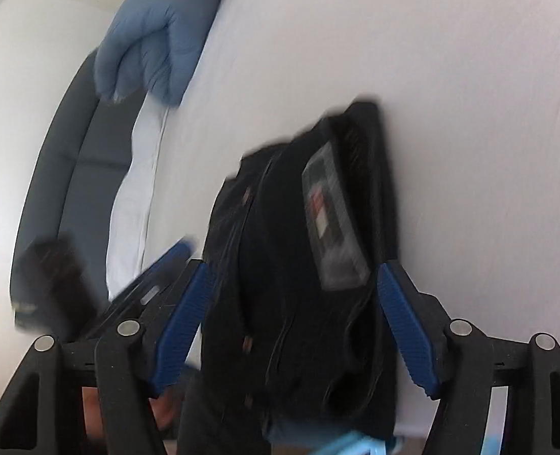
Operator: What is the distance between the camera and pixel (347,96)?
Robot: 23.4cm, roughly.
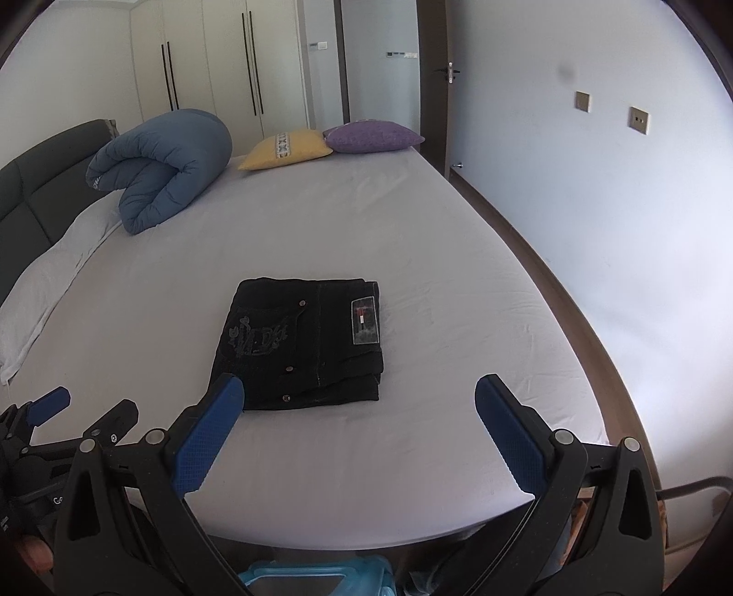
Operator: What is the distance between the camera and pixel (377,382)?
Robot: 37.7cm, roughly.
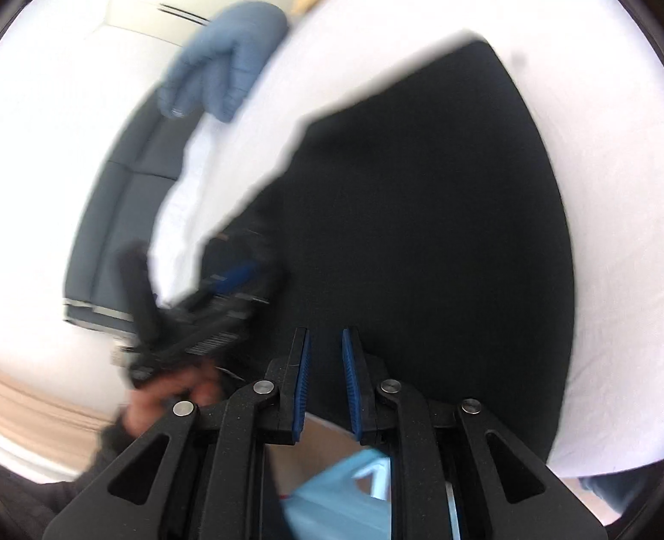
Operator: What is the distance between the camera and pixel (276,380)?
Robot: 8.7cm, roughly.
